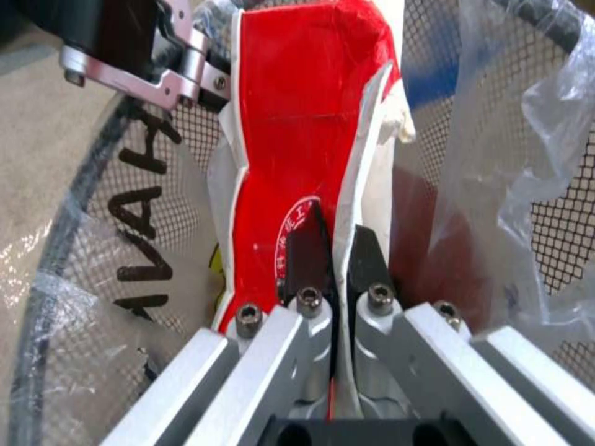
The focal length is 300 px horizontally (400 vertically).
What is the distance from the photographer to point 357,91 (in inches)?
4.84

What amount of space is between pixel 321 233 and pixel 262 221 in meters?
0.034

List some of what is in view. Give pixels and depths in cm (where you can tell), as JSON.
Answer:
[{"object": "mesh walls", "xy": [563, 232]}, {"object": "wrapper", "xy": [304, 100], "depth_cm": 13.2}]

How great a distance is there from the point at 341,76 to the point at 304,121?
0.021 meters

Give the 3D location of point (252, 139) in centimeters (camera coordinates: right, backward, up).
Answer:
(-2.2, -14.0, 2.9)

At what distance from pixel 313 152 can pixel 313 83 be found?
22mm

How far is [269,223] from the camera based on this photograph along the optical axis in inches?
5.48

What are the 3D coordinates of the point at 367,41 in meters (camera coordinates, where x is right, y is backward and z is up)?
(0.027, -0.120, 0.054)

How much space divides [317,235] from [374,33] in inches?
2.50

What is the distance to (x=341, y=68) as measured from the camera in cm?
12.6

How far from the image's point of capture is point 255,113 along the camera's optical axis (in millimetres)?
137

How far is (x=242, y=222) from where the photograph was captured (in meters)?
0.141

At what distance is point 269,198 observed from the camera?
0.140m

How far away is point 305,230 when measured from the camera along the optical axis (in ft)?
0.397

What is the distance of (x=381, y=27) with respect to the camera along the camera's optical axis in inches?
4.65
